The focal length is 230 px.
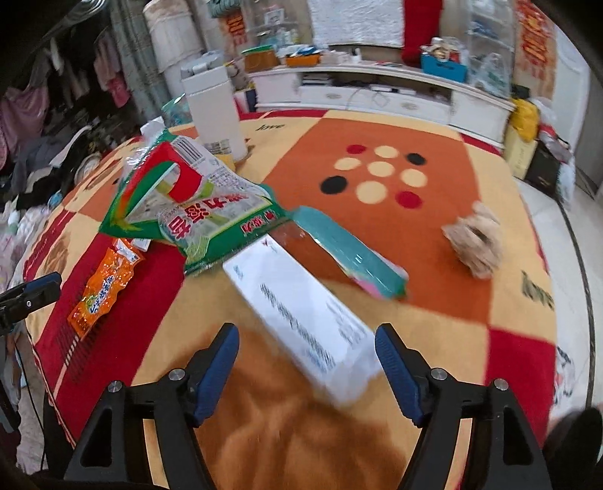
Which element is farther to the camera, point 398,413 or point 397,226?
point 397,226

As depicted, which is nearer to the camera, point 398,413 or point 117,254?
point 398,413

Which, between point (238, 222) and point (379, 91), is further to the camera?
point (379, 91)

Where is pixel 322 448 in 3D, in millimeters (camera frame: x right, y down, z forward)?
(12, 110, 110)

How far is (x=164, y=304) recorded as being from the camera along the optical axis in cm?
18.4

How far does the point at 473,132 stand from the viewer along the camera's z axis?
1021 millimetres

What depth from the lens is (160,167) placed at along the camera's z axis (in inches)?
4.10

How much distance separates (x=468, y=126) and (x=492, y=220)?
1.539 m

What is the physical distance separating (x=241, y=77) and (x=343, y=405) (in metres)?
2.294

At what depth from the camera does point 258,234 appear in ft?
0.650

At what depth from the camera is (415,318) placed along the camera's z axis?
0.149 m

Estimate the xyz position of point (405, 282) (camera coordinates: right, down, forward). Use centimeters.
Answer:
(6.9, 1.0, 14.8)

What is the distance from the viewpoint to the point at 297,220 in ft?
0.539

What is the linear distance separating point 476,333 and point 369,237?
11.9cm

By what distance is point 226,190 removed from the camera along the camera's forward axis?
0.146 m

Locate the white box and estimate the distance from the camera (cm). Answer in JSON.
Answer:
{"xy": [302, 317], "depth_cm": 13.8}

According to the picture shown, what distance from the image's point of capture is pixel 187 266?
0.190 meters

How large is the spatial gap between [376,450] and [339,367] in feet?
0.206
